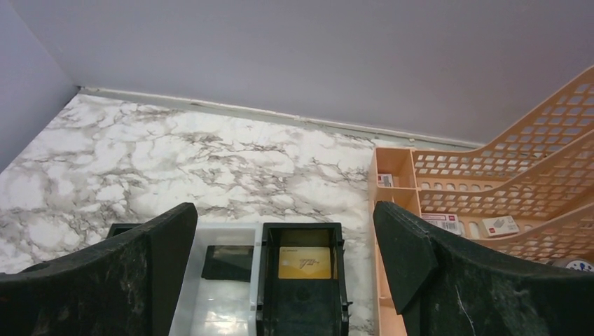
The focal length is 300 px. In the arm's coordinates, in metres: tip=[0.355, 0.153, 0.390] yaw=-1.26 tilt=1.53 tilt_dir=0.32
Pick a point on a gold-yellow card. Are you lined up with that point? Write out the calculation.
Gold-yellow card: at (305, 262)
Where the gripper would land if lowered vertically: (302, 335)
Error right in the picture ≈ 0.006 m
Error up in the picture ≈ 0.107 m
Picture right, in the arm's axes = (cos(yaw), sin(yaw)) = (cos(-1.26), sin(-1.26)) = (0.306, -0.952)
Picture up, in the arm's axes = (-sin(yaw), cos(yaw)) = (0.952, 0.306)
Move = error right × picture right + error up × picture up = 0.006 × (0.306, -0.952) + 0.107 × (0.952, 0.306) = (0.104, 0.027) m
New position = tip + move = (0.355, 0.153) + (0.104, 0.027) = (0.459, 0.180) m
Distance to move = √(0.104² + 0.027²) = 0.107 m
Lined up (within 0.02 m)? 0.107 ≥ 0.02, so no
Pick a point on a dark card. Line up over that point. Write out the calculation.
Dark card: at (227, 262)
Where the gripper would land if lowered vertically: (302, 335)
Error right in the picture ≈ -0.123 m
Error up in the picture ≈ 0.108 m
Picture right, in the arm's axes = (cos(yaw), sin(yaw)) = (cos(-1.26), sin(-1.26)) = (0.306, -0.952)
Picture up, in the arm's axes = (-sin(yaw), cos(yaw)) = (0.952, 0.306)
Move = error right × picture right + error up × picture up = -0.123 × (0.306, -0.952) + 0.108 × (0.952, 0.306) = (0.065, 0.150) m
New position = tip + move = (0.355, 0.153) + (0.065, 0.150) = (0.420, 0.303) m
Distance to move = √(0.065² + 0.150²) = 0.163 m
Lined up to begin with (within 0.02 m)? 0.163 ≥ 0.02, so no
